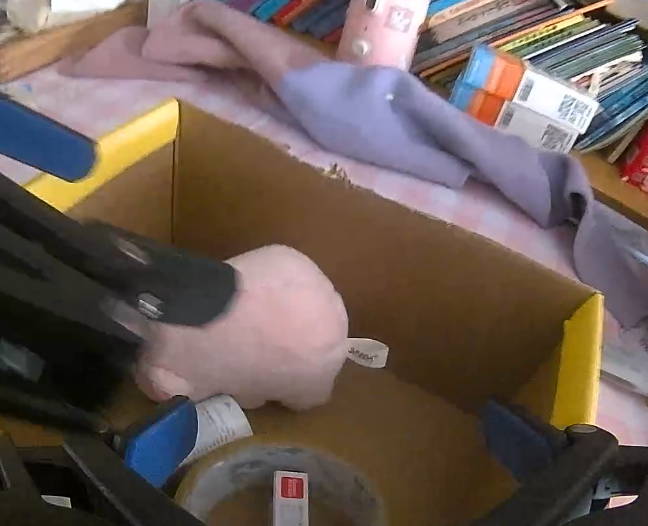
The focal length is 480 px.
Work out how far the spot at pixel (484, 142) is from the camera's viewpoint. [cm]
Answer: 43.9 cm
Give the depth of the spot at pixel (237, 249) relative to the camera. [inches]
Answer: 11.0 in
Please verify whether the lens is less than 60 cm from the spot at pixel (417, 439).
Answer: yes
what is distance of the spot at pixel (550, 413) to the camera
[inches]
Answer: 6.8 in
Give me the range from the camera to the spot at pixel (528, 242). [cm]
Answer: 42.9 cm
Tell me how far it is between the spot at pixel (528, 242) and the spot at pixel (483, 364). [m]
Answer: 0.227 m
